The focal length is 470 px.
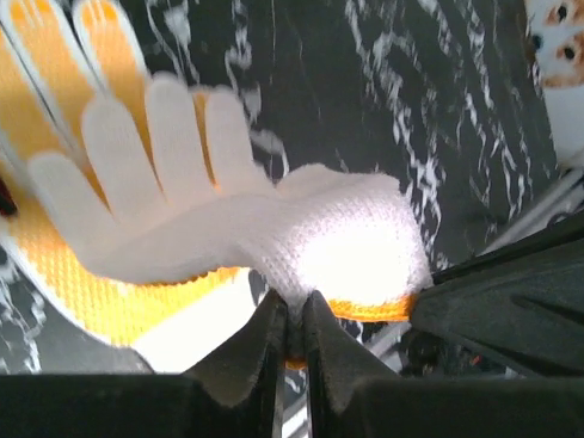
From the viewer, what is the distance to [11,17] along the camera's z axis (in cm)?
22.5

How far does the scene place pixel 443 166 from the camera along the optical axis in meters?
0.427

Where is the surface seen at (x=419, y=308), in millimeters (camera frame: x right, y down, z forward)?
(46, 32, 166)

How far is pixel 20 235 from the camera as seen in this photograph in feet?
0.732

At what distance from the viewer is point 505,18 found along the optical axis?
0.496m

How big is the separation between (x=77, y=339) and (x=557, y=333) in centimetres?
21.9

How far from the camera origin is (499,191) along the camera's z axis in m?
0.485

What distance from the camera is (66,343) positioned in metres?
0.236

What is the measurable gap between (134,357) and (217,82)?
0.169 m

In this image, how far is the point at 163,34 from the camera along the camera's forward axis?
272 millimetres

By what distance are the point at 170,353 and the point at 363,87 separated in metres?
0.241

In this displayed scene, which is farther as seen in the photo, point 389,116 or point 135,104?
point 389,116

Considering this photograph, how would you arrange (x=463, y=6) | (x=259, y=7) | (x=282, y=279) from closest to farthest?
(x=282, y=279)
(x=259, y=7)
(x=463, y=6)

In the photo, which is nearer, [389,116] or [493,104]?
[389,116]

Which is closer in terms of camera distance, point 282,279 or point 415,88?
point 282,279

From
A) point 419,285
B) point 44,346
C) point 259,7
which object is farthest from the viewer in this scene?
point 259,7

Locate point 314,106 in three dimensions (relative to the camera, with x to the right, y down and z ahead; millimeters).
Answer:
(16, -80, 337)

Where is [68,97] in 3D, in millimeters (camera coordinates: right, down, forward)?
(-112, -61, 238)

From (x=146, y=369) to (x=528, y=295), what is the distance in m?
0.202

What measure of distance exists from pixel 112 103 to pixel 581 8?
21.92 inches

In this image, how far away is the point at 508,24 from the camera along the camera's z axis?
0.499 meters

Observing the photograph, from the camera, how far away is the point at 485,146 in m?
0.469

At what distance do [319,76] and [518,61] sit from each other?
11.51 inches
